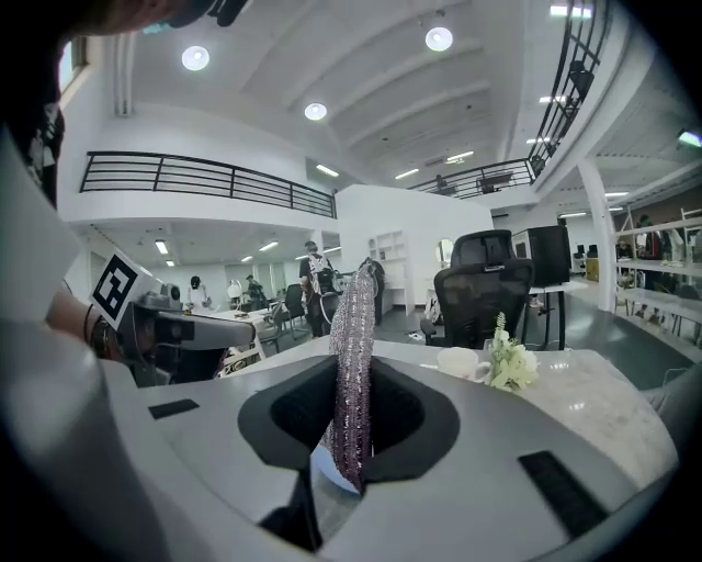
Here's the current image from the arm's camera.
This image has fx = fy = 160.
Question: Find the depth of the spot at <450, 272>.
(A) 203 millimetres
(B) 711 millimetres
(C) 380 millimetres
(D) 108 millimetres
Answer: (B)

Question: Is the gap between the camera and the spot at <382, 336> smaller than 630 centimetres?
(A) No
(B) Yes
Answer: (B)

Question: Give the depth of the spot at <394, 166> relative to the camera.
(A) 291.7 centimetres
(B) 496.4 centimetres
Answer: (B)

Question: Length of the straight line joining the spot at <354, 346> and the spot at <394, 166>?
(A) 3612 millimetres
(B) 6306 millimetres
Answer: (B)

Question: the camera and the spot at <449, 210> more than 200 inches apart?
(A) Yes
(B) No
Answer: (B)

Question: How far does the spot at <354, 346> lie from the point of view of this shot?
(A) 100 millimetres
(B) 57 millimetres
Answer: (A)

